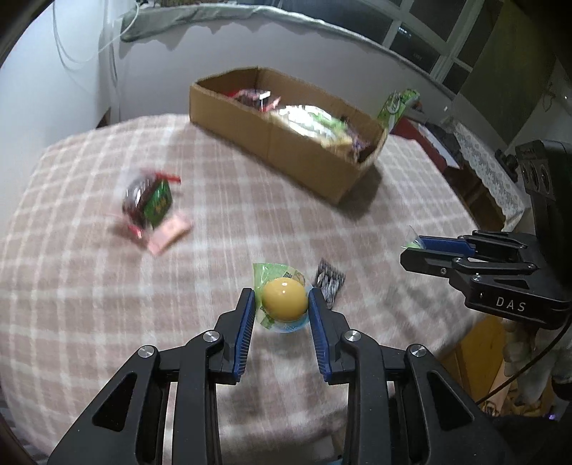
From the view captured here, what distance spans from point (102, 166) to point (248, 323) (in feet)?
0.891

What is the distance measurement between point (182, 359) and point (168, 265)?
0.404 feet

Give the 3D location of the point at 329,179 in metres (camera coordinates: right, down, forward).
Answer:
(0.051, -0.062, 0.226)

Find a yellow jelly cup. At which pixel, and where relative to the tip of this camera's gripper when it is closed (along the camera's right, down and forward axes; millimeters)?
(284,299), offset (2, -2, -18)

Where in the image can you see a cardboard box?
(286, 150)

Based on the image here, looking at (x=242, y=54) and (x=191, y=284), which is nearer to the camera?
(x=191, y=284)

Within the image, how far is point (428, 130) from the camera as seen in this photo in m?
0.780

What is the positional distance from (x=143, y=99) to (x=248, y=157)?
620mm

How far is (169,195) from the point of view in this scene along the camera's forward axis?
19.6 cm

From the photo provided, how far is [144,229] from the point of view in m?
0.175

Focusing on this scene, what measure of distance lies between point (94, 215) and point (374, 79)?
98.8 cm

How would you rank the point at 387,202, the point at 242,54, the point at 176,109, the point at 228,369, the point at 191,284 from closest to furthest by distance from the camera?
the point at 228,369 → the point at 191,284 → the point at 387,202 → the point at 242,54 → the point at 176,109

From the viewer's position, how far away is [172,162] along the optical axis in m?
0.228

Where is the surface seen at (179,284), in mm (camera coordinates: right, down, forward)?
(-82, 38, 161)

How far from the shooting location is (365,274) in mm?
209

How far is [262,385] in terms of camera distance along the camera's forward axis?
0.135m

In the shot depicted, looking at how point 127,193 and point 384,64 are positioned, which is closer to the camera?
point 127,193

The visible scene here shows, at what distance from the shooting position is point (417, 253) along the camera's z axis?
0.465 ft

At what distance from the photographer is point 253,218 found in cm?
21.5
